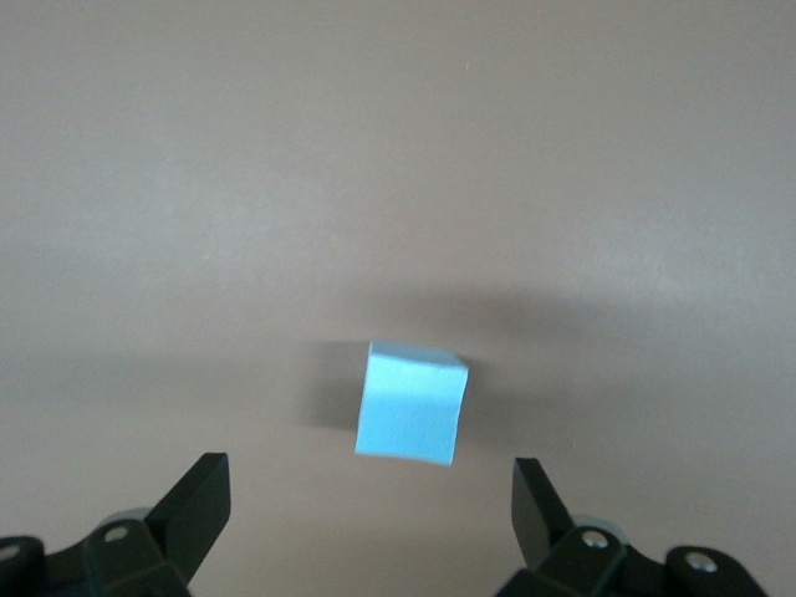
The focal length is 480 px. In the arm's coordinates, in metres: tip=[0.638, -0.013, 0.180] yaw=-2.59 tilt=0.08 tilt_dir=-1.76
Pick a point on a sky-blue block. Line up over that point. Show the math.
Sky-blue block: at (412, 402)
Where the gripper would land: (374, 405)
Offset right in the image ≈ 0.022 m
Offset up in the image ≈ 0.000 m
Image right, in the arm's axes = (cos(yaw), sin(yaw)) = (cos(-2.59), sin(-2.59)) = (-0.852, -0.524)
Image up, in the arm's axes = (-sin(yaw), cos(yaw)) = (0.524, -0.852)
Move = offset right × image right + offset up × image up = 0.022 × (-0.852, -0.524) + 0.000 × (0.524, -0.852) = (-0.019, -0.012) m
Goal = tip + move = (0.638, -0.013) + (-0.019, -0.012) = (0.619, -0.025) m
Length of the move = √((-0.019)² + (-0.012)²) = 0.022 m
Lined up before the move (within 0.02 m)? 0.022 ≥ 0.02, so no
